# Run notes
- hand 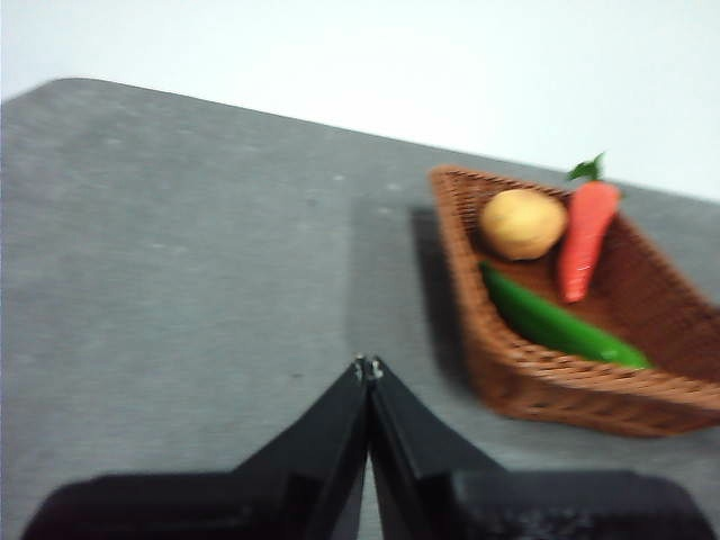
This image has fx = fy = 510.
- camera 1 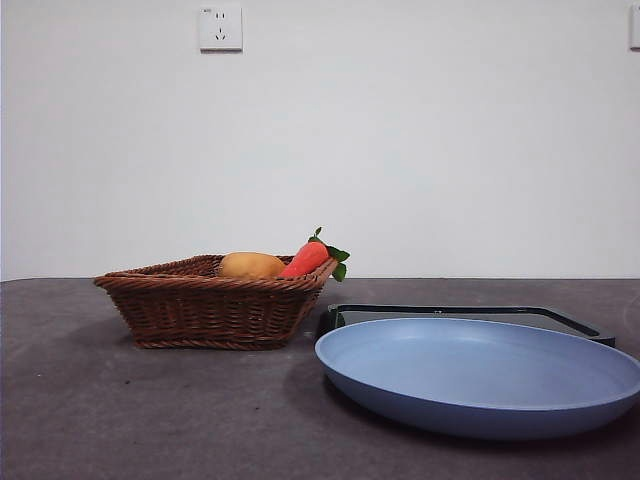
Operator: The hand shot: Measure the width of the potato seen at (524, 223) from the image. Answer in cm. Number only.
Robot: 7.1
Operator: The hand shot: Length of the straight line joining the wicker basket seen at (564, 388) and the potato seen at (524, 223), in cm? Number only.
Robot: 19.4
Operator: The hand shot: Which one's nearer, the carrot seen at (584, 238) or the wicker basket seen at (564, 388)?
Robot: wicker basket
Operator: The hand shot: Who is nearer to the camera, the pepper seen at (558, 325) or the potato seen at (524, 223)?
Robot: pepper
